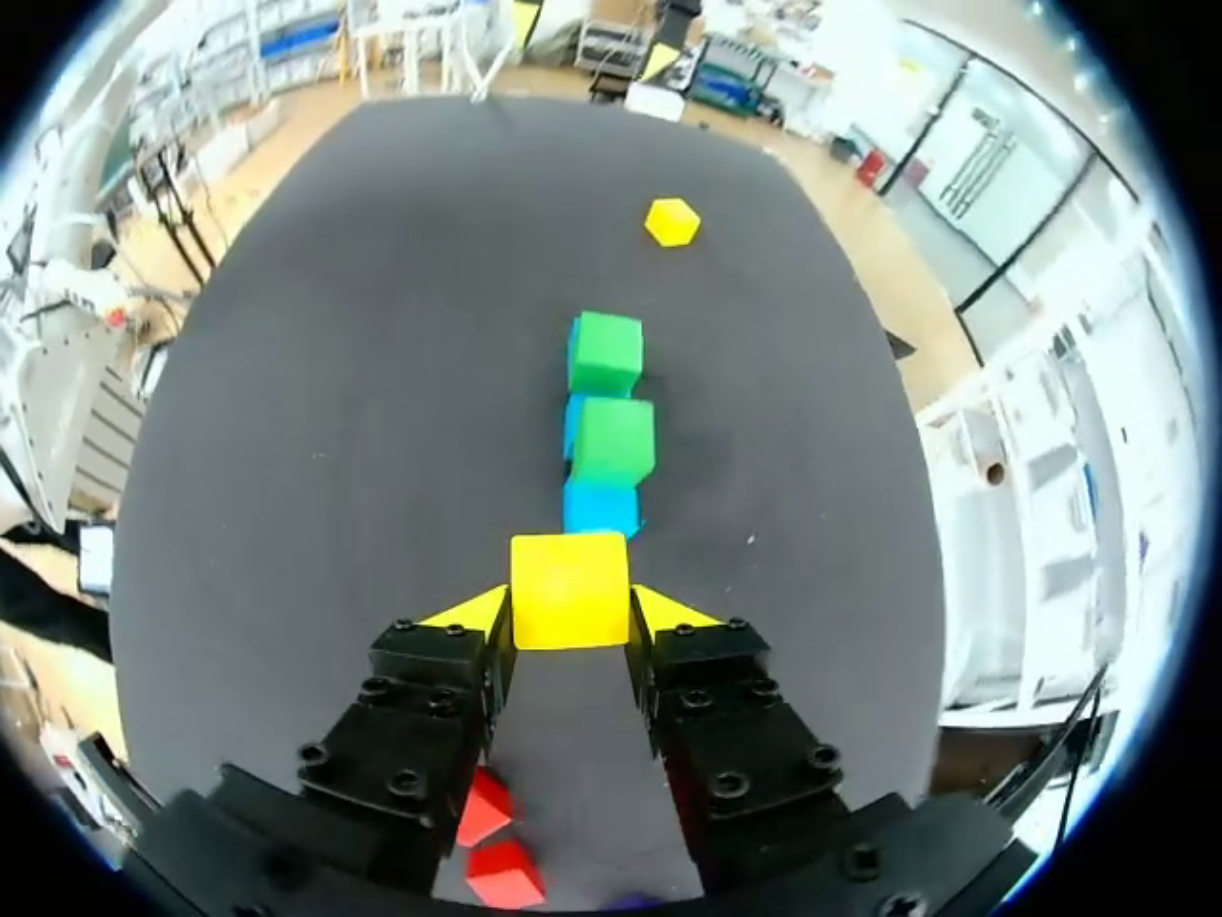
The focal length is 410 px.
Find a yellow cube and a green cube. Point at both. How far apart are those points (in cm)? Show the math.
Yellow cube: at (566, 577), depth ≈ 9.9 cm
Green cube: at (613, 449), depth ≈ 16.2 cm
Difference across the image ≈ 3.6 cm
Depth difference = 16.2 - 9.9 = 6.3 cm
Total distance = √(difference across the image² + depth difference²) = √(3.6² + 6.3²) = 7.3 cm
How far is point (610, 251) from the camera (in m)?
0.294
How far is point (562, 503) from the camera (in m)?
0.210
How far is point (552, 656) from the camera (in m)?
0.180
